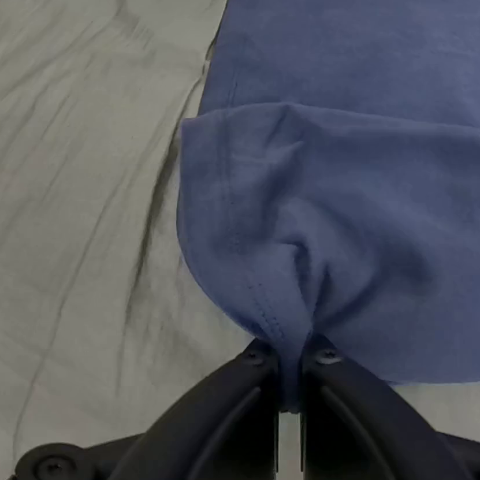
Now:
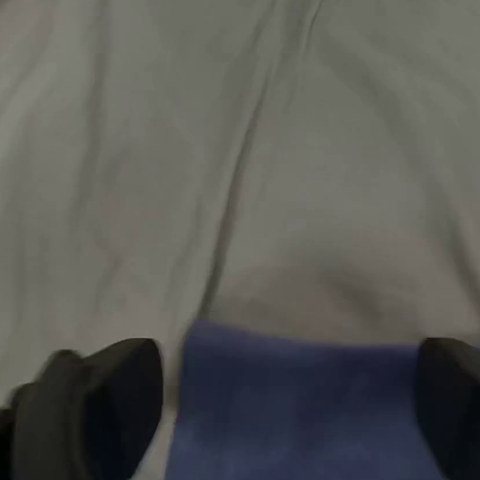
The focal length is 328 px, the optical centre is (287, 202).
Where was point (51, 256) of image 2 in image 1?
out of view
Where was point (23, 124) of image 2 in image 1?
out of view
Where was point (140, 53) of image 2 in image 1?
out of view
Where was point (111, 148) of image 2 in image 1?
out of view
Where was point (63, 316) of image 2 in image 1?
out of view
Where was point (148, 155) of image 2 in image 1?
out of view
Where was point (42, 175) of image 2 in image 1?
out of view
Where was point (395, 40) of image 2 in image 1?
out of view
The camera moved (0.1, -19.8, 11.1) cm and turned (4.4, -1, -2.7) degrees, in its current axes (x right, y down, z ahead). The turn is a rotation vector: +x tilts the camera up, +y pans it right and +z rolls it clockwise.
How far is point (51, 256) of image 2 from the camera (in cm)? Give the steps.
In image 1: out of view, so can't triangulate
Depth by eye ~ 12.3 cm
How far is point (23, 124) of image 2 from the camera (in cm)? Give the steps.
In image 1: out of view, so can't triangulate
Depth by eye ~ 16.0 cm
